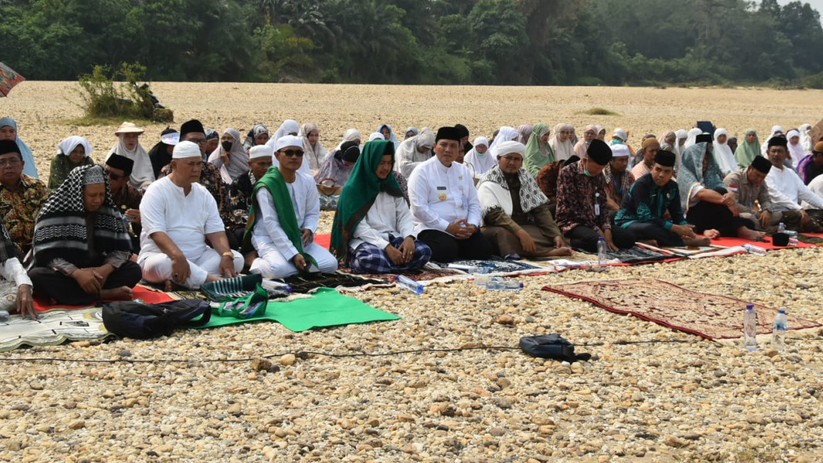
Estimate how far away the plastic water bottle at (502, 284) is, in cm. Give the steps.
Endpoints: (485, 283), (523, 284)
Real size ≈ 25.9 cm
Size in pixels = √((523 - 485)² + (284 - 283)²) = 38 px
Focal length ≈ 920 px
Distance = focal length · real size / size in pixels = 920 · 25.9 / 38 = 627.1 cm
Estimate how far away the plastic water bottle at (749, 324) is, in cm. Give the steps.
Endpoints: (750, 303), (749, 351)
Real size ≈ 26.2 cm
Size in pixels = √((750 - 749)² + (351 - 303)²) = 48 px
Distance = focal length · real size / size in pixels = 920 · 26.2 / 48 = 502.2 cm
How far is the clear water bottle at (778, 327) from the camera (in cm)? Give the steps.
Endpoints: (783, 309), (778, 351)
Real size ≈ 23.3 cm
Size in pixels = √((783 - 778)² + (351 - 309)²) = 42 px
Distance = focal length · real size / size in pixels = 920 · 23.3 / 42 = 510.4 cm
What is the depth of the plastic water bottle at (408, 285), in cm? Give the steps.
Endpoints: (395, 277), (423, 290)
Real size ≈ 20.7 cm
Size in pixels = √((423 - 395)² + (290 - 277)²) = 31 px
Distance = focal length · real size / size in pixels = 920 · 20.7 / 31 = 614.3 cm
